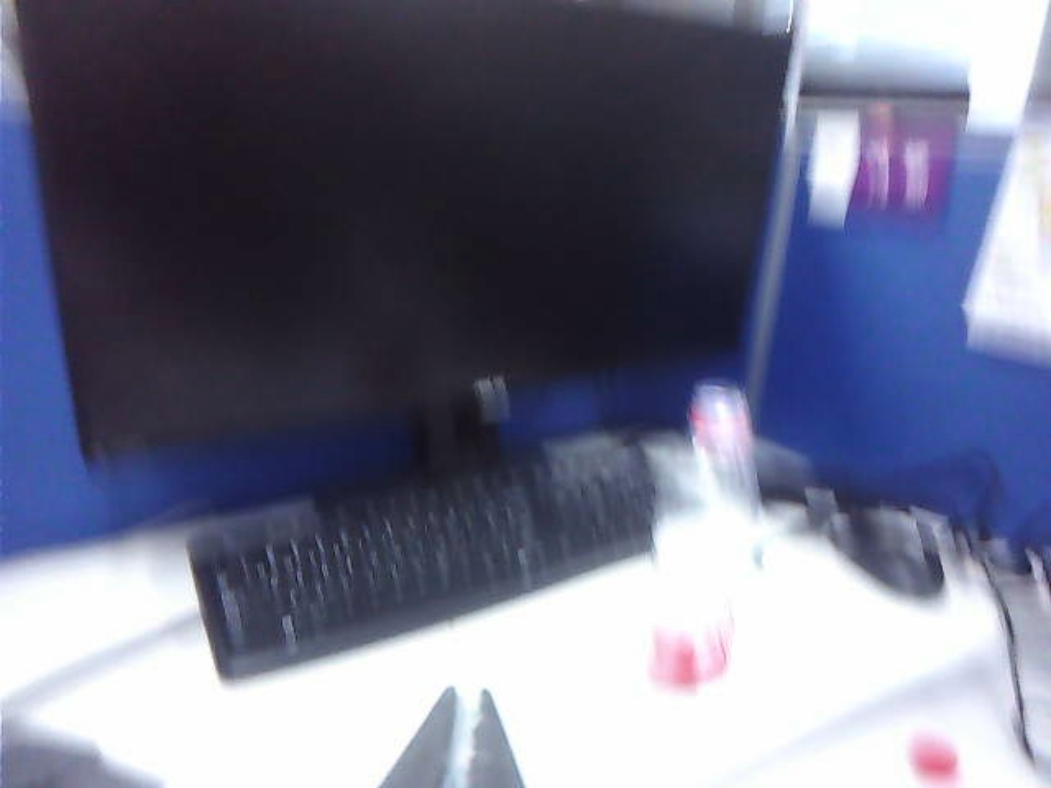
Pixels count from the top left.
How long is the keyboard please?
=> 40.6 cm
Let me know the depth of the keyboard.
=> 56.9 cm
